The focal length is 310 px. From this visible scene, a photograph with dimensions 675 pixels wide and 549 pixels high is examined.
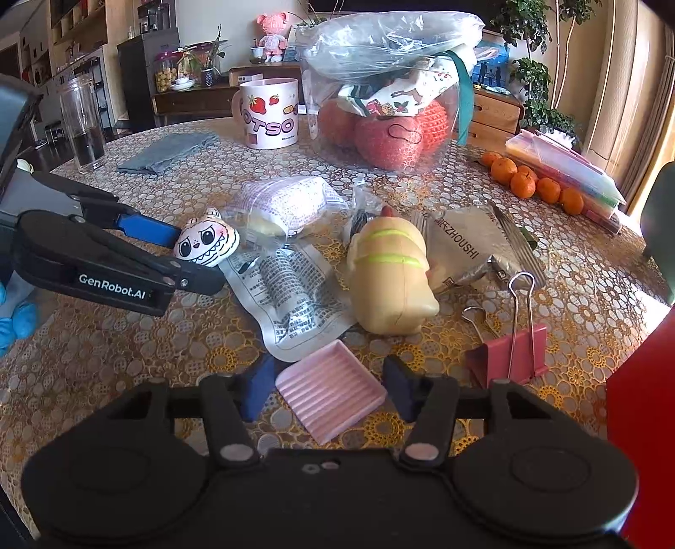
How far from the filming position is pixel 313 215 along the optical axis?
22.9cm

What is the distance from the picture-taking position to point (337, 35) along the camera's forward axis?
0.28m

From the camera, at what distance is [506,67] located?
1195mm

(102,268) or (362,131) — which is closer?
(102,268)

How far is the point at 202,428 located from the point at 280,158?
0.34 metres

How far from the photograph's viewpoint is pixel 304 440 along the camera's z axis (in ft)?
0.46

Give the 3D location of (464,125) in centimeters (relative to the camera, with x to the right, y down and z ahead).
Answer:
(12.6, -15.3, 24.9)

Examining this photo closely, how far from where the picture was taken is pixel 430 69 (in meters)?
0.27

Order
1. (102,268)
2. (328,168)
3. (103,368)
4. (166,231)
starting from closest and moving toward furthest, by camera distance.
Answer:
(102,268), (103,368), (166,231), (328,168)

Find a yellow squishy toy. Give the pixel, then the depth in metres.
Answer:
(390, 281), 0.160 metres

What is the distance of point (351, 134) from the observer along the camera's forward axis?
34.2cm

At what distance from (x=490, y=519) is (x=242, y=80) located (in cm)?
214.7

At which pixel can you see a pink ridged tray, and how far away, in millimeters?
(331, 391), 147 millimeters

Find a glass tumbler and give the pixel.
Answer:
(82,127)

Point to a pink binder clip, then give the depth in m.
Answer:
[513,351], 0.152 m

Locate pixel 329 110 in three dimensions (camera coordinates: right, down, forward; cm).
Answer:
(-0.1, -21.7, 34.1)

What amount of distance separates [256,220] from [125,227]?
99 mm

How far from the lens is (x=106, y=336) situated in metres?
0.18

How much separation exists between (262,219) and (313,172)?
0.17 metres

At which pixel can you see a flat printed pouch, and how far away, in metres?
[291, 296], 0.187 metres

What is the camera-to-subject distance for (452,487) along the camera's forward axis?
4.6 centimetres
